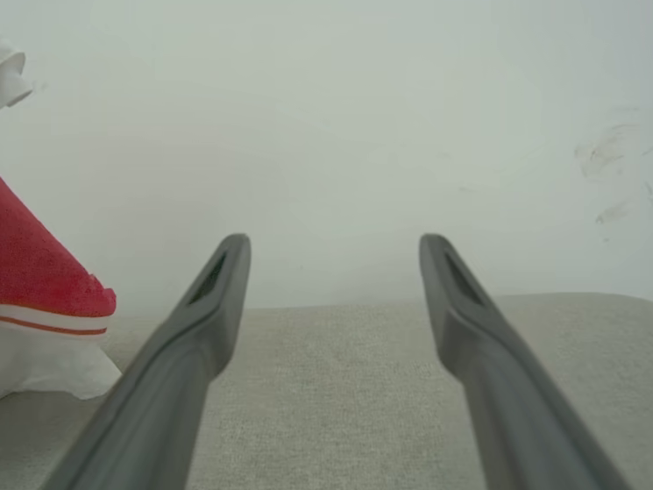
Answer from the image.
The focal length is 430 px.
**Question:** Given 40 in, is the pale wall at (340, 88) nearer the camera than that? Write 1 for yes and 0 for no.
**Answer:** 1

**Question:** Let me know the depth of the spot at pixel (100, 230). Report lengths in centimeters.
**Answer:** 60.8 cm

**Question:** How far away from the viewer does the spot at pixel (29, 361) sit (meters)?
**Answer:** 0.315 m

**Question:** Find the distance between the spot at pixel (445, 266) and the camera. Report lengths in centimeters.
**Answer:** 9.3 cm

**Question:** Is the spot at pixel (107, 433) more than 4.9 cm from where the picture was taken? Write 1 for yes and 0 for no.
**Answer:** 1

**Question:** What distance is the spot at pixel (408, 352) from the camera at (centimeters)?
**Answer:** 36.9 cm

